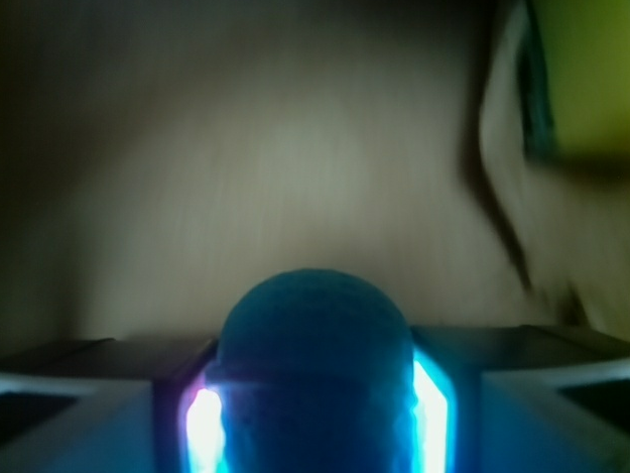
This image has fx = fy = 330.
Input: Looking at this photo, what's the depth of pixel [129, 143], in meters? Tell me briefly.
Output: Pixel [129, 143] has a depth from the camera of 0.076 m.
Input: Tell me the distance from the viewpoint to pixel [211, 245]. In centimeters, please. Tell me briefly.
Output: In this image, the depth of pixel [211, 245] is roughly 7.6 cm.
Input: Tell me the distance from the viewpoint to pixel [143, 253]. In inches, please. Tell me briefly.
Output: The camera sees pixel [143, 253] at a depth of 2.9 in.
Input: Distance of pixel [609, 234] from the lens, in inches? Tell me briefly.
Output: Pixel [609, 234] appears at a camera distance of 3.5 in.
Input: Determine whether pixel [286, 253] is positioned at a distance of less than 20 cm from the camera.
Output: Yes
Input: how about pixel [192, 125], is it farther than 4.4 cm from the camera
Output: Yes
